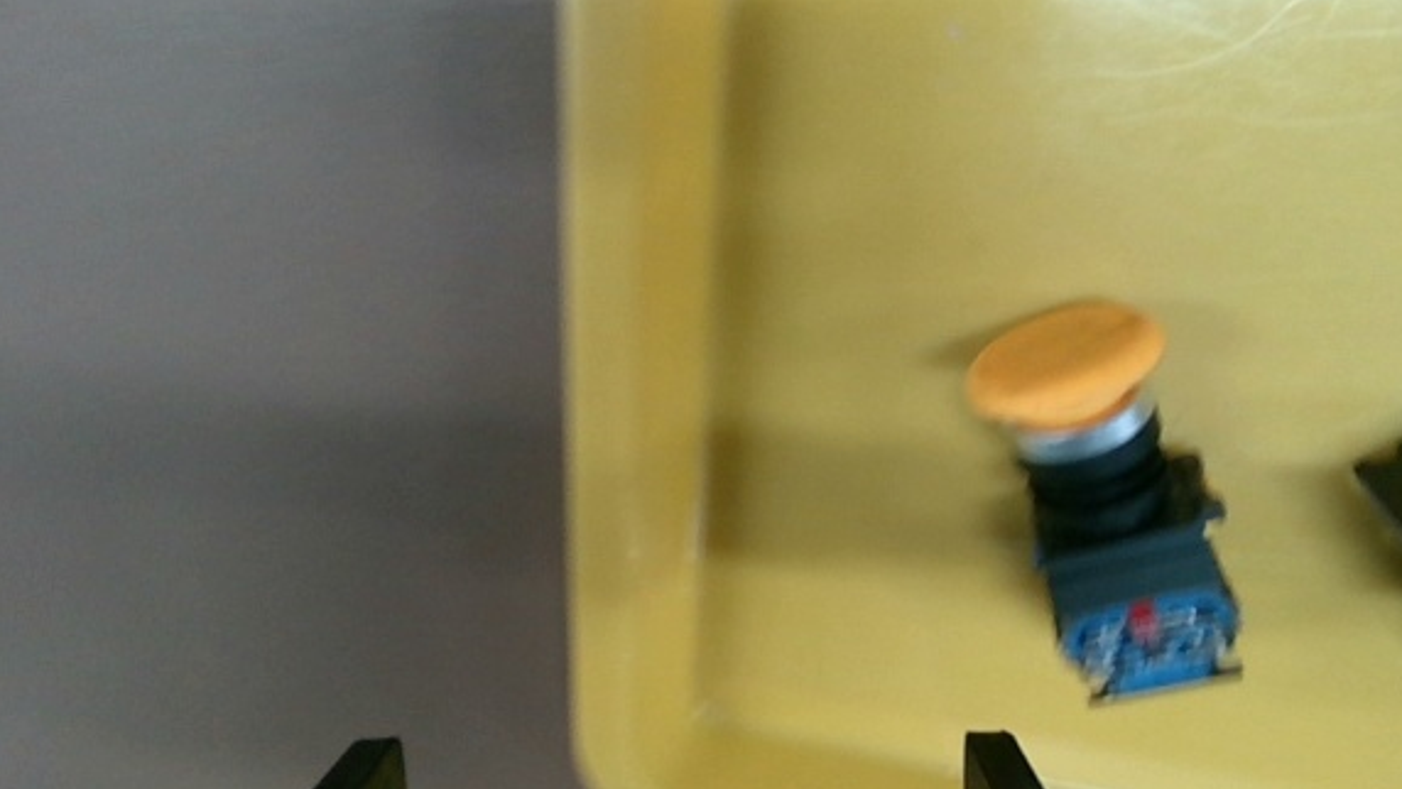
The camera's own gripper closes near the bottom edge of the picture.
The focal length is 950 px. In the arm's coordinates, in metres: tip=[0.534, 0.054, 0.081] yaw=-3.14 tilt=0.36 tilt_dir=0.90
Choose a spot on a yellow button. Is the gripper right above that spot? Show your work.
Yellow button: at (1099, 474)
Going straight down, the gripper lands at: (777, 518)
Gap right in the image ~ 0.069 m
Gap up in the image ~ 0.034 m
Image right, in the arm's axes = (cos(yaw), sin(yaw)) = (cos(-3.14), sin(-3.14)) = (-1.000, -0.002)
Image up, in the arm's axes = (-sin(yaw), cos(yaw)) = (0.002, -1.000)
Move = gap right * image right + gap up * image up = 0.069 * (-1.000, -0.002) + 0.034 * (0.002, -1.000) = (-0.069, -0.034) m
New position = tip + move = (0.534, 0.054) + (-0.069, -0.034) = (0.465, 0.020) m
Distance to move = sqrt((-0.069)**2 + (-0.034)**2) = 0.077 m
Lined up (within 0.02 m)? 0.077 >= 0.02, so no
